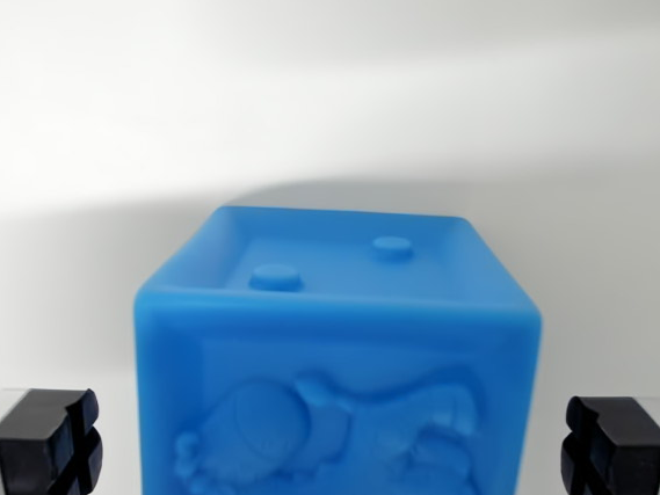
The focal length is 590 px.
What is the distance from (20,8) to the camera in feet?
0.38

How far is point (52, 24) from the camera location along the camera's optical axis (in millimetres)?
116

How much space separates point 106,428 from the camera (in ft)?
0.46

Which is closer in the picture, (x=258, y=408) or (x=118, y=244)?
(x=258, y=408)

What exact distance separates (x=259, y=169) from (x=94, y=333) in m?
0.05

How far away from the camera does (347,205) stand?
12.4 cm

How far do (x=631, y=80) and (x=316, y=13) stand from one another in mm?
63

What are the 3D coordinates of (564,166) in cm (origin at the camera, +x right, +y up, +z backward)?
(4.8, 1.7, -12.1)

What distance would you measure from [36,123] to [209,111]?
0.115 feet

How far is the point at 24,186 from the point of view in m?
0.12

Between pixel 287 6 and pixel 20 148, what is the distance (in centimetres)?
6.2

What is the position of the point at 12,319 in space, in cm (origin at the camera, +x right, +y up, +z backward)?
(-7.1, -1.6, -13.4)

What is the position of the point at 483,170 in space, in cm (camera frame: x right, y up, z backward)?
(3.2, 1.6, -12.2)

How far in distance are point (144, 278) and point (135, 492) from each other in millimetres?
56

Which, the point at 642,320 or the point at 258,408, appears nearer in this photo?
the point at 258,408

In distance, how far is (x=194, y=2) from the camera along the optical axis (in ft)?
0.38

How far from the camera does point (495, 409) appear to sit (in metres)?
0.08

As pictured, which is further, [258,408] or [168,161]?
[168,161]

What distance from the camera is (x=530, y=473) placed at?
0.465ft

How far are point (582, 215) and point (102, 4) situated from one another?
10.5 cm

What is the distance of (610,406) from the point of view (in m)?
0.10
